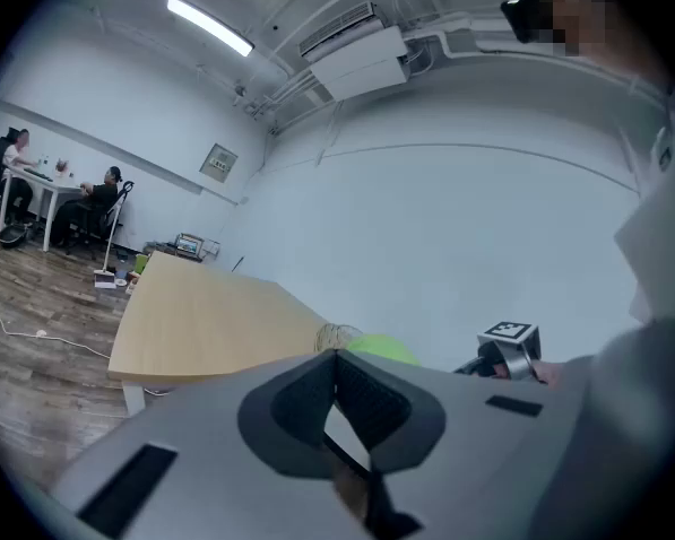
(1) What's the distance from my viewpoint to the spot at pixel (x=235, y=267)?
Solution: 222 cm
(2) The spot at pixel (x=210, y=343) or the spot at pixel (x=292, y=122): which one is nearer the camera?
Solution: the spot at pixel (x=210, y=343)
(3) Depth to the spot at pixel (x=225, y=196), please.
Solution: 252 cm
